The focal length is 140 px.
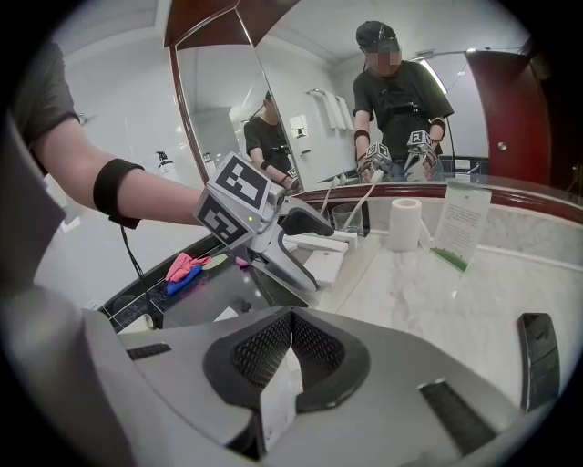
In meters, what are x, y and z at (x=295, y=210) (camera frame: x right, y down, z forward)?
(0.004, -0.041, 0.215)

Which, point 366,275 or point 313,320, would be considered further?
point 366,275

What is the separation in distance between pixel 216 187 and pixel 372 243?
35.3 centimetres

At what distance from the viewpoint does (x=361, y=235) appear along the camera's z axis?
34.7 cm

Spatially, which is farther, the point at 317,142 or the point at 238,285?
the point at 317,142

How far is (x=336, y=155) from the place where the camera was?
1130 millimetres

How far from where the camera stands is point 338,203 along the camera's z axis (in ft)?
1.289

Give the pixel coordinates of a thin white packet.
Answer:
[276, 406]

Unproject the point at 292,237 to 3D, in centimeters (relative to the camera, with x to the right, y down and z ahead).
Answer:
(-0.1, 0.4, 36.2)

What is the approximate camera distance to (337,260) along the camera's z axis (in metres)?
0.235

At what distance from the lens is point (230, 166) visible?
0.420 feet

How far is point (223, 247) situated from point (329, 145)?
114.4 cm

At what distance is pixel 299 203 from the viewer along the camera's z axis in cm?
22.8

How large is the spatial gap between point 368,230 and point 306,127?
36.68 inches

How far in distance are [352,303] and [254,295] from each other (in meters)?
0.208

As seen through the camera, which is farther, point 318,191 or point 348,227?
point 318,191

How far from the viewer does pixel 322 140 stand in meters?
0.979

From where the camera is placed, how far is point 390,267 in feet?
0.782
